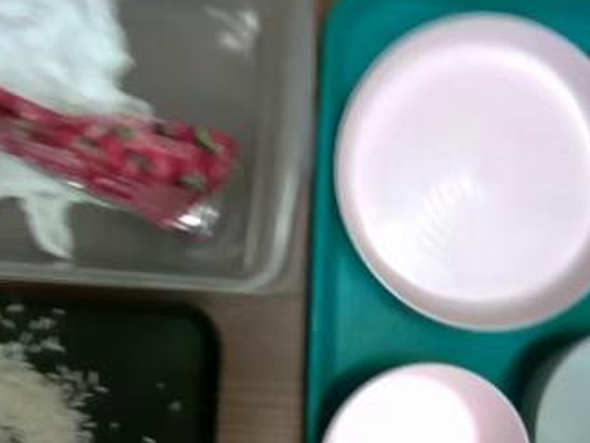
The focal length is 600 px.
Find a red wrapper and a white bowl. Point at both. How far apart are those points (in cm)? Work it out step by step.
Red wrapper: pixel (146, 162), depth ≈ 31.3 cm
White bowl: pixel (489, 171), depth ≈ 37.2 cm
Gap across the image ≈ 19.9 cm
Depth gap = 37.2 − 31.3 = 5.9 cm
Total distance = √(gap across the image² + depth gap²) = √(19.9² + 5.9²) = 20.8 cm
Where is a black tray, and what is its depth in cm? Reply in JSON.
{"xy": [146, 344], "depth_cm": 35.3}
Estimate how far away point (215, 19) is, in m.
0.35
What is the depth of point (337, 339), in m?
0.37
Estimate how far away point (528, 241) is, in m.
0.38
